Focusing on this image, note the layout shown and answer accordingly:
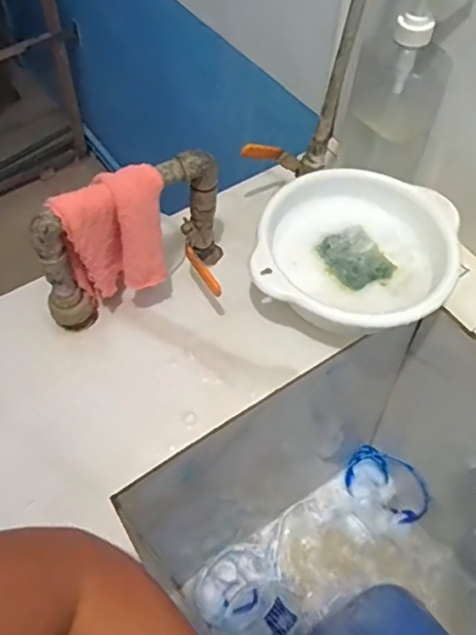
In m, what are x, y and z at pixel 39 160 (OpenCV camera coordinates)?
(-0.656, -0.517, 1.769)

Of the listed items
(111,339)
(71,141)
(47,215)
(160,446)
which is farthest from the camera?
(71,141)

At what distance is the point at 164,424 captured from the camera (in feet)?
1.841

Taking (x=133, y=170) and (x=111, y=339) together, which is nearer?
(x=133, y=170)

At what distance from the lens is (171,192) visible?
2.220ft

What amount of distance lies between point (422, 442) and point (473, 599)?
8.74 inches

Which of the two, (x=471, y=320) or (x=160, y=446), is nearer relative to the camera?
(x=160, y=446)

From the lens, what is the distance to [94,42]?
1519 mm

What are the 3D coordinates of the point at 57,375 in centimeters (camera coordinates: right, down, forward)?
(-19.5, 6.2, 59.7)

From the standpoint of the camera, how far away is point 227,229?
0.690m

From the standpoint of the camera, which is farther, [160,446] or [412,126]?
[412,126]

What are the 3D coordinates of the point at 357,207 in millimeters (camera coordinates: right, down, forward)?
(135, -125, 635)

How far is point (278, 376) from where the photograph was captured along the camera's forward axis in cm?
59.0

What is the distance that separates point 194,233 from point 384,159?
249 millimetres

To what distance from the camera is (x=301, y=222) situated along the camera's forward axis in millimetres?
626

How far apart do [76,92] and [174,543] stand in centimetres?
139.6

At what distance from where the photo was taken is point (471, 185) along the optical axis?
0.630 metres

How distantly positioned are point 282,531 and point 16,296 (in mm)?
544

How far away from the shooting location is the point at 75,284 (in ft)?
1.869

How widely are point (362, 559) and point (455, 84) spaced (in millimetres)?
680

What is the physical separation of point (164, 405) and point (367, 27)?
46.2 centimetres

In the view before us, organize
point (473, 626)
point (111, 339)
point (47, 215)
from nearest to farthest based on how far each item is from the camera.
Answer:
point (47, 215)
point (111, 339)
point (473, 626)

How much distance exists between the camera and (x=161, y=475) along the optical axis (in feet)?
1.828
